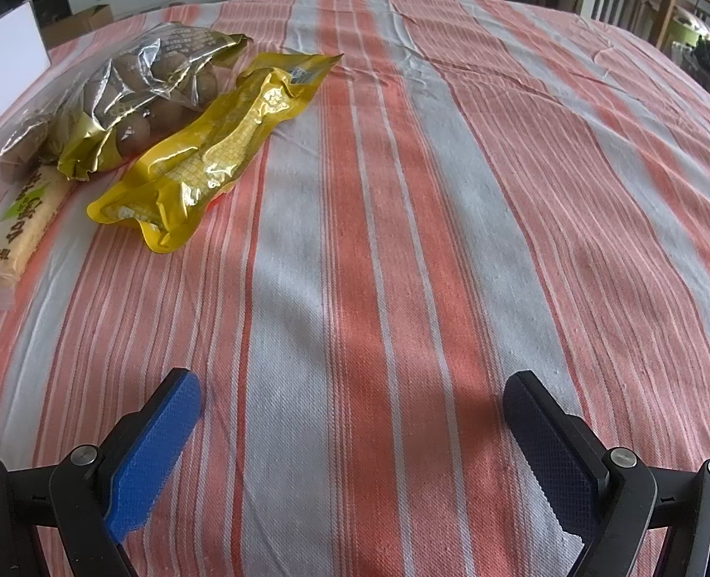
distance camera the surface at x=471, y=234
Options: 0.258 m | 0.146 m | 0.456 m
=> 0.146 m
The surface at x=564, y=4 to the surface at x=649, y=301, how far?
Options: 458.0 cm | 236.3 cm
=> 236.3 cm
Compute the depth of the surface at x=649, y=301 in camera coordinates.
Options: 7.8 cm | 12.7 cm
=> 12.7 cm
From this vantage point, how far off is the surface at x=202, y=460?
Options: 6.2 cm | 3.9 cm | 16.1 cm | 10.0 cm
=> 10.0 cm
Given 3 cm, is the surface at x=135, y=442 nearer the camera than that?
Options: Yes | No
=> No
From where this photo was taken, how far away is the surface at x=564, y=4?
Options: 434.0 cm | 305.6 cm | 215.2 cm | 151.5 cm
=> 151.5 cm
